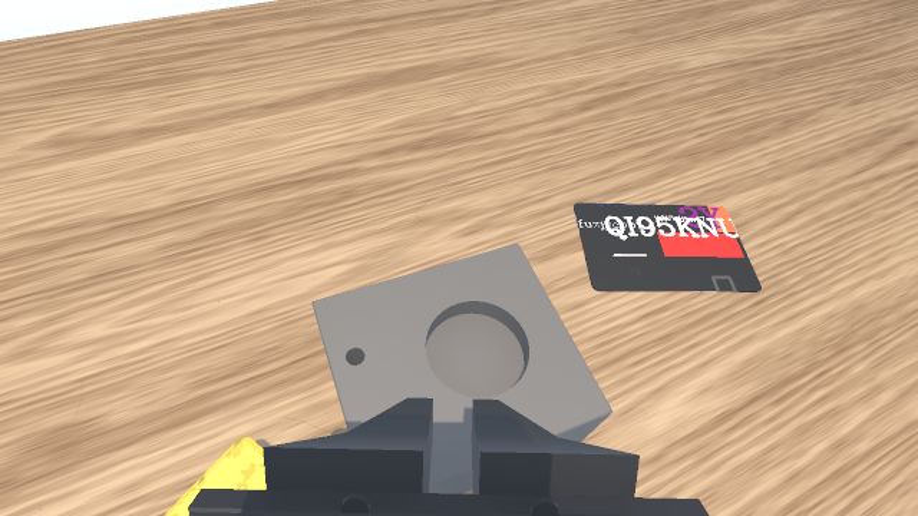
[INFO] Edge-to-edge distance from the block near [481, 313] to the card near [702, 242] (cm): 4
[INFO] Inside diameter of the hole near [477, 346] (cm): 4
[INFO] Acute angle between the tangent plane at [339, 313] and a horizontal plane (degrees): 0
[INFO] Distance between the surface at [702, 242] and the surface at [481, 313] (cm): 14
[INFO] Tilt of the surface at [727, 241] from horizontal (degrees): 0
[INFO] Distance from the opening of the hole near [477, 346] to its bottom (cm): 1
